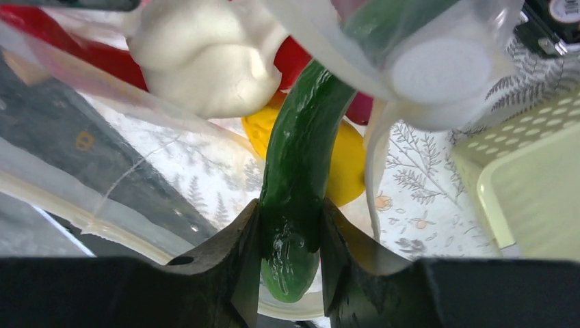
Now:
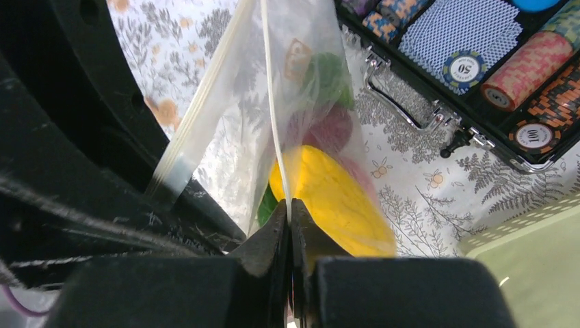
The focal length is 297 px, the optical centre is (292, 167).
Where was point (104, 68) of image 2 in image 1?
moved
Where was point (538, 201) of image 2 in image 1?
[548, 94]
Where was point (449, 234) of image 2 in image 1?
[444, 138]
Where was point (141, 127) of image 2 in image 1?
moved
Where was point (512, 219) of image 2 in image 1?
[516, 116]
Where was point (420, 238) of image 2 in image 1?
[410, 144]
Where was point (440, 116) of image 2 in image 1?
out of view
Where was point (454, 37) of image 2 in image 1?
out of view
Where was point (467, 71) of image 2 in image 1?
out of view
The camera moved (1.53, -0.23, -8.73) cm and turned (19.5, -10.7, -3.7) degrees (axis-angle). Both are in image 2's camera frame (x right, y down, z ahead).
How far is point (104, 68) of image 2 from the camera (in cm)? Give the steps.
In image 1: it moved, so can't triangulate
Depth ~ 9.7 cm
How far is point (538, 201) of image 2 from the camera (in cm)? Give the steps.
In image 1: (548, 94)
Lens distortion: small
With the camera's turn undone = (548, 94) rotated by (-19.5, 10.7, 3.7) degrees = (660, 214)
Parallax in x = 660 - 538 = 122 px
Pixels from centre = 660 - 292 = 368 px
Depth = (focal length * move right - pixels from centre * move ahead) / parallax = (297 * 1.53 - 368 * (-8.73)) / 122 = (454.41 - (-3212.64)) / 122 = 3667.05 / 122 = 30.1 cm
